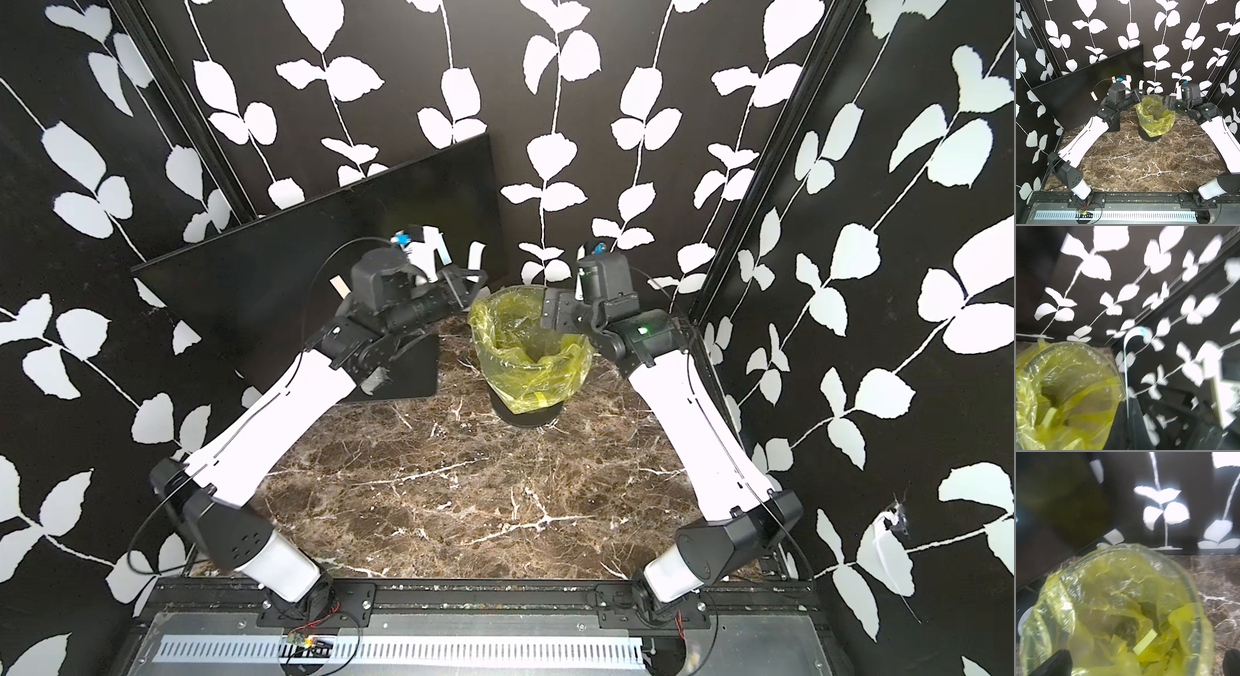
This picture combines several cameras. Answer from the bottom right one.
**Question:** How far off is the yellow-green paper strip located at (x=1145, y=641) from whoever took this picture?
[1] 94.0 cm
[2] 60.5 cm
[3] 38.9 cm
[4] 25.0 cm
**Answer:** [3]

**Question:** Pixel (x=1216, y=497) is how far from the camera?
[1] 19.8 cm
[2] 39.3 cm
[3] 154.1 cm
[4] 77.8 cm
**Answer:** [2]

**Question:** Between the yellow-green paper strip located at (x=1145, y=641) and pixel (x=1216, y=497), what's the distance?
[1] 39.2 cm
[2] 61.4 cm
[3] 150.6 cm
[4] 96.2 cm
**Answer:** [1]

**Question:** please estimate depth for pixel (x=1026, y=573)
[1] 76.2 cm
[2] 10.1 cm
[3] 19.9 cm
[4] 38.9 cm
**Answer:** [4]

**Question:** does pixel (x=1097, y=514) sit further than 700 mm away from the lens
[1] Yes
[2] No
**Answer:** [2]

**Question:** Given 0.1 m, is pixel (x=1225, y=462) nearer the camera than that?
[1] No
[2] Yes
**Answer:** [1]

